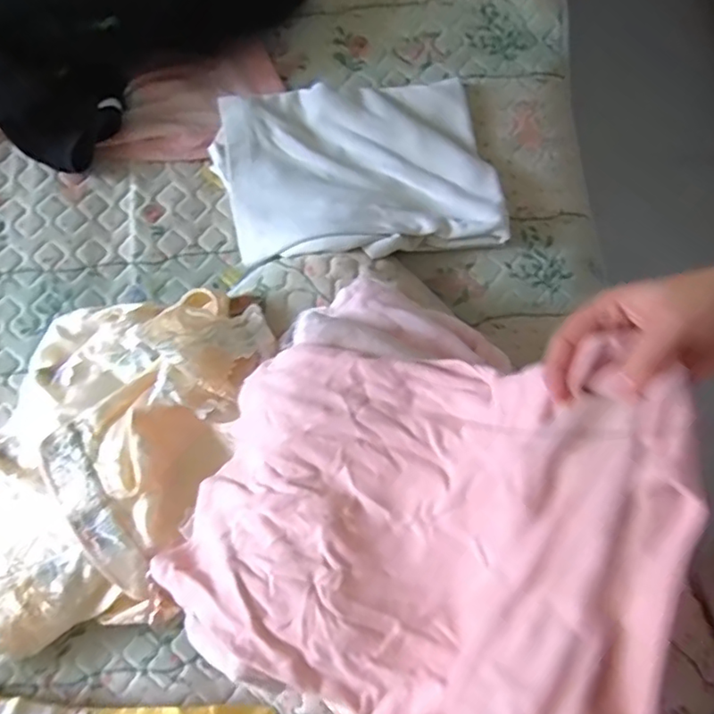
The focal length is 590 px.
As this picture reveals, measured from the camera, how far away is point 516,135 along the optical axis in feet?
2.53

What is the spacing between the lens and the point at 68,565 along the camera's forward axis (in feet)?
1.82

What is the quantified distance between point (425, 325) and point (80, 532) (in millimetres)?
375

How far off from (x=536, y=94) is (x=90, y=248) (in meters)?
0.61

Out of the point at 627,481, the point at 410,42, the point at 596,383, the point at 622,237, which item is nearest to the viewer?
the point at 627,481

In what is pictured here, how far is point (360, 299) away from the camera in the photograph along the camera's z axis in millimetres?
570

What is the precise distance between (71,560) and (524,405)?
1.444 feet

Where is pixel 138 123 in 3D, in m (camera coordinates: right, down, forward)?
(-0.287, -0.307, 0.778)

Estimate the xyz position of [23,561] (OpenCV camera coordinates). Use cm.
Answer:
(-31.4, 19.3, 55.8)

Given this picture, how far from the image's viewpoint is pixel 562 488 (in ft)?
1.15

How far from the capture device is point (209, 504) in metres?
0.53

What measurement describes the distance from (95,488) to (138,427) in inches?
2.72

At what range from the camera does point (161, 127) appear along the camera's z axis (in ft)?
2.55

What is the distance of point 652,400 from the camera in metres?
0.33

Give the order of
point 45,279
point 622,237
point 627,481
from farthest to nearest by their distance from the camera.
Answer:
point 622,237, point 45,279, point 627,481

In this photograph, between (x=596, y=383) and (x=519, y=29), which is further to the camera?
(x=519, y=29)

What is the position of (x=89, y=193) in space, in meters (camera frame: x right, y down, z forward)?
(-0.342, -0.210, 0.757)

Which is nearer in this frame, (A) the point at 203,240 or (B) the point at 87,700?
(B) the point at 87,700

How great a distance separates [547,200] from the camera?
2.467 ft

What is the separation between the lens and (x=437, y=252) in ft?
2.38

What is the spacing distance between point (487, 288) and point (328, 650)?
0.45 m

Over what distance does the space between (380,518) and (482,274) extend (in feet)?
1.22

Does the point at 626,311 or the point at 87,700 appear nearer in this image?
the point at 626,311
